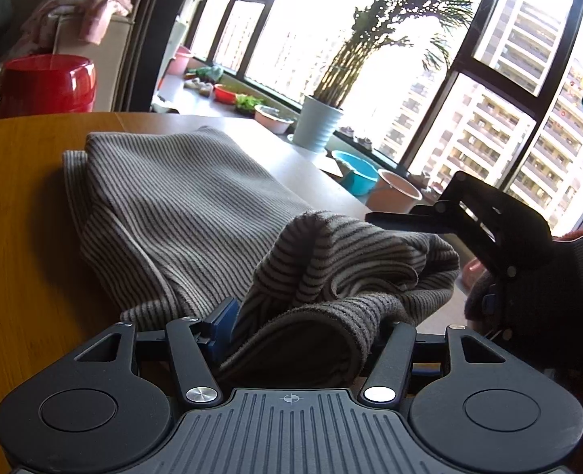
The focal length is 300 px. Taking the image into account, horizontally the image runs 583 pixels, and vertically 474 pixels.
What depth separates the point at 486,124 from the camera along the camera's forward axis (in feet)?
5.324

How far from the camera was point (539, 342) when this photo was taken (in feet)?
0.432

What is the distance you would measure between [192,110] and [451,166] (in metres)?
1.987

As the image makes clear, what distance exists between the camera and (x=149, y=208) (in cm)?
17.3

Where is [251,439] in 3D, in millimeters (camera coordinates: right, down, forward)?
(-7, 37, 46)

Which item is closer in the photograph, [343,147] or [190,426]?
[190,426]

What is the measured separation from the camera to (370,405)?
5.8 cm

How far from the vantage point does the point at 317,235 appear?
0.118 meters

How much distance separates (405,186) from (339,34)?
147.2 centimetres

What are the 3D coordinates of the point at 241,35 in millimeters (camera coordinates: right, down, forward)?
(-545, -2210, 2753)

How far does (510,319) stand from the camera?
0.140 metres

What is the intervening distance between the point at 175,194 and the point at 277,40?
297.2cm

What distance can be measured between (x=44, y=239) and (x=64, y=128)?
203 millimetres

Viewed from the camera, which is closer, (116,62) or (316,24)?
(116,62)

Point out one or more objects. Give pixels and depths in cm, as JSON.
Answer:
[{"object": "sweater", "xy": [176, 210], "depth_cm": 18.2}]

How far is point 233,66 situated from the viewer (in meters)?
2.937

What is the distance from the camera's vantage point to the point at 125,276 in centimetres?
14.4

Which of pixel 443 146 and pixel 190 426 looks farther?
pixel 443 146
